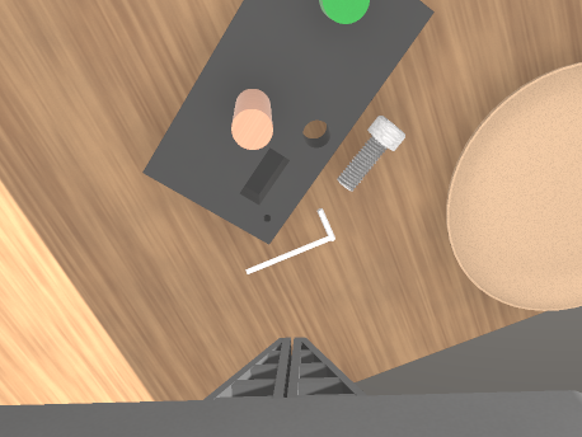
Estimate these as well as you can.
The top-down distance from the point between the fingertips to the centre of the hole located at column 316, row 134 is 1.2 inches.
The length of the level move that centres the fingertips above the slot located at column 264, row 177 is 1.2 inches.
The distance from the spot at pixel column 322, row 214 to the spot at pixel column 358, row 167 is 2.0 inches.
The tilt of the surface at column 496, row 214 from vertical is 90°.
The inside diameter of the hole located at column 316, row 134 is 0.8 inches.
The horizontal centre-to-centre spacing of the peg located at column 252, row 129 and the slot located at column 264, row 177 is 2.0 inches.
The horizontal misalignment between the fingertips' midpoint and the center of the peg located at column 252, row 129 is 1.0 inches.
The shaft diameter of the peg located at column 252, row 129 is 0.9 inches.
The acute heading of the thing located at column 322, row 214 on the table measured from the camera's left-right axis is 23°.
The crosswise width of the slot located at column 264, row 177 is 0.7 inches.
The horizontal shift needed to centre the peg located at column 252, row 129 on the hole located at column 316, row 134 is 1.9 inches.
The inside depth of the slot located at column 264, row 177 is 0.9 inches.
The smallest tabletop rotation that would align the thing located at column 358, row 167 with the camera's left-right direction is 54°.
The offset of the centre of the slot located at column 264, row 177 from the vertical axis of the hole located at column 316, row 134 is 1.9 inches.
